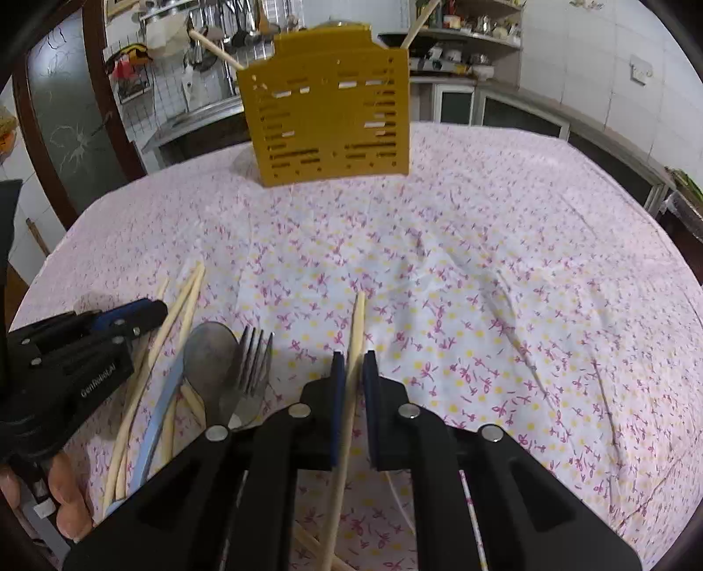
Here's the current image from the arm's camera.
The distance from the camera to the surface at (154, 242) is 22 cm.
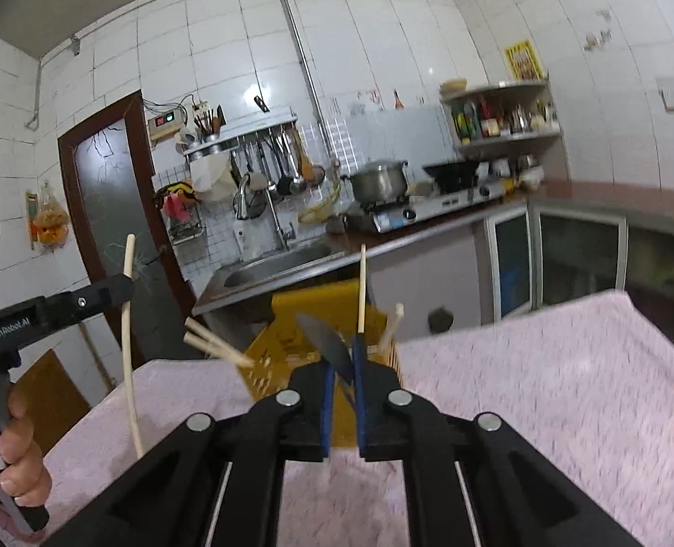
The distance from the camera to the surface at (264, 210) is 143 cm.
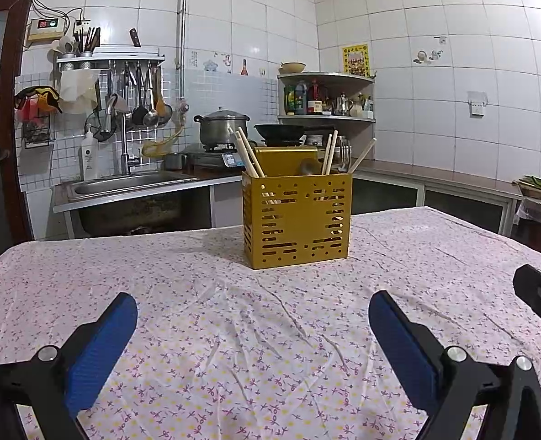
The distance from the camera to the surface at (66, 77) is 90 cm.
